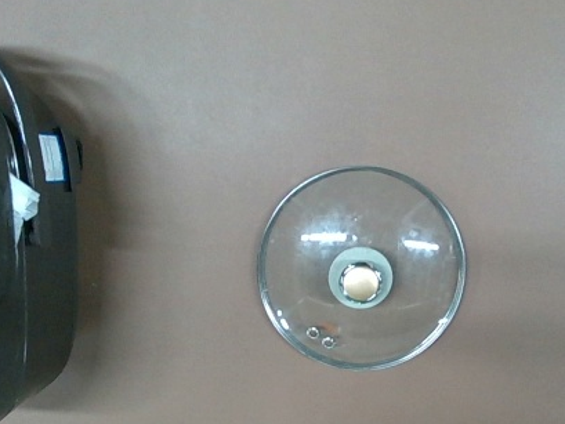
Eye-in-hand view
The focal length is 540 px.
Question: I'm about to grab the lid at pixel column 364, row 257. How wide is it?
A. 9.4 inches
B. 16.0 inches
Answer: A

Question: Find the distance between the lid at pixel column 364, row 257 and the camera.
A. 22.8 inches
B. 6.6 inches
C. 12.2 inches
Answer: A

